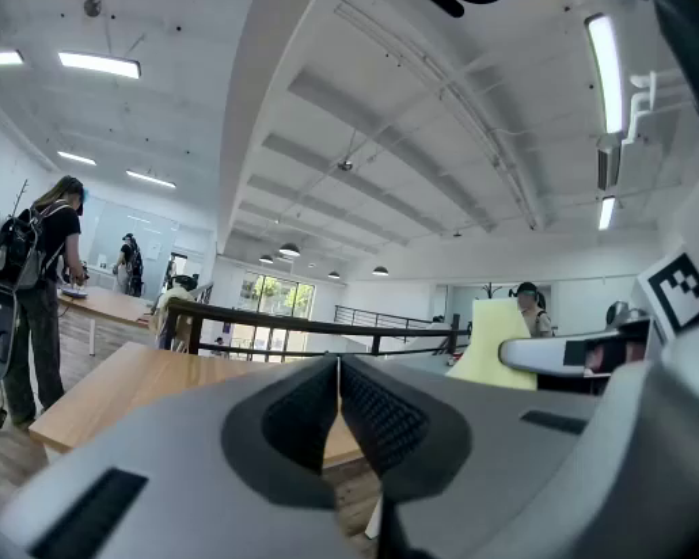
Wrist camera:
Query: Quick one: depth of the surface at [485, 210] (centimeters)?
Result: 422.8 cm
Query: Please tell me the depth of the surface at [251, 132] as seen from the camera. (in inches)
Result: 41.2 in
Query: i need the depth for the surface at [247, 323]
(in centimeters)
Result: 118.2 cm
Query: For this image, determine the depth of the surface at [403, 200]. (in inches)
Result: 181.8 in
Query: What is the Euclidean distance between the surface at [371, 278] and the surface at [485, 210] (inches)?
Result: 167.5 in
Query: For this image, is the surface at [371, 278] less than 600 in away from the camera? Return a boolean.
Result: True
